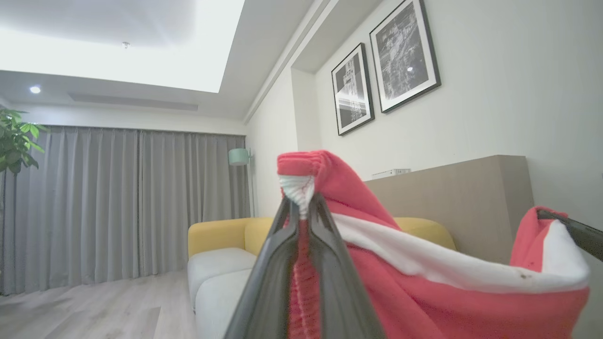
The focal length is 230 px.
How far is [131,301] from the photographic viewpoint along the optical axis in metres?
2.104

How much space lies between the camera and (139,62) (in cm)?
245.2

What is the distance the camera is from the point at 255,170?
3561 millimetres

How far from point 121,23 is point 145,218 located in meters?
2.403

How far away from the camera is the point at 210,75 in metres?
2.751

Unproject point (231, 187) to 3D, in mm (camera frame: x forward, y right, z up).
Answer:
(3845, -1183, -133)

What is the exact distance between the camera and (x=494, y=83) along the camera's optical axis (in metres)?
1.020

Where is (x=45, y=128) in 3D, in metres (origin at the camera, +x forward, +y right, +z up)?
(2.858, -3.397, 0.681)

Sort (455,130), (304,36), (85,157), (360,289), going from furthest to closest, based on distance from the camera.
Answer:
(85,157) > (304,36) > (455,130) > (360,289)

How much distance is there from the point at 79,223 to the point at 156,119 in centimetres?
173.5

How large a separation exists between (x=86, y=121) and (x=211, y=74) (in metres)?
1.941

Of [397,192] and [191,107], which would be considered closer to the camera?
[397,192]

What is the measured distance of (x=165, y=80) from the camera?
2.794 m

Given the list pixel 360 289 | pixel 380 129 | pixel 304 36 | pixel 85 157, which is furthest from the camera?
pixel 85 157

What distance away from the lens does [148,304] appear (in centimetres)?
201.7

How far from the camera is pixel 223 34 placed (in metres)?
2.173

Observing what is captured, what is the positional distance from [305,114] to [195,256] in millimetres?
1822

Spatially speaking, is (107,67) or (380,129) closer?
(380,129)

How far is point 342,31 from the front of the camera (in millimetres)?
1878

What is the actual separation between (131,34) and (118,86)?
1047 mm

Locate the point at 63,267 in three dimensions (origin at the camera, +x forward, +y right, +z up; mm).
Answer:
(2727, -3000, -1110)

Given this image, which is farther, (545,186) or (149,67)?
(149,67)

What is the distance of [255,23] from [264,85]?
3.013ft
